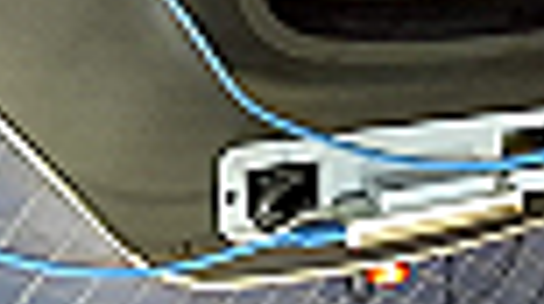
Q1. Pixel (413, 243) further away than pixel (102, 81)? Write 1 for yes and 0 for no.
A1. 1

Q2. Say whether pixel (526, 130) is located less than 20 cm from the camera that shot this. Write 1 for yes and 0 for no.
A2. 0

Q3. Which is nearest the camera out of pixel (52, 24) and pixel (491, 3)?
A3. Pixel (52, 24).

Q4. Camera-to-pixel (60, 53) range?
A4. ~27.6 cm.

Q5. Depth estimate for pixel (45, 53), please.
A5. ~27.4 cm.

